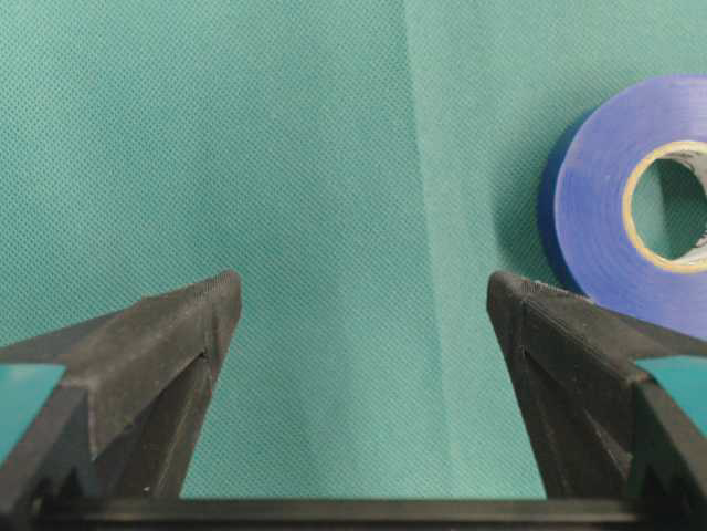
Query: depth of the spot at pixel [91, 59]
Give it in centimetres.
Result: 20.9 centimetres
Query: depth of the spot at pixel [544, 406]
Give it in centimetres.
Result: 11.7 centimetres
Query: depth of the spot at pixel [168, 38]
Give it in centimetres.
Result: 21.0 centimetres
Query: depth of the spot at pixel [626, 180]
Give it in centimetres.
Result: 19.6 centimetres
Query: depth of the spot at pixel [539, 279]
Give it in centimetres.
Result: 21.3 centimetres
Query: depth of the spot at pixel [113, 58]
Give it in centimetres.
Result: 20.9 centimetres
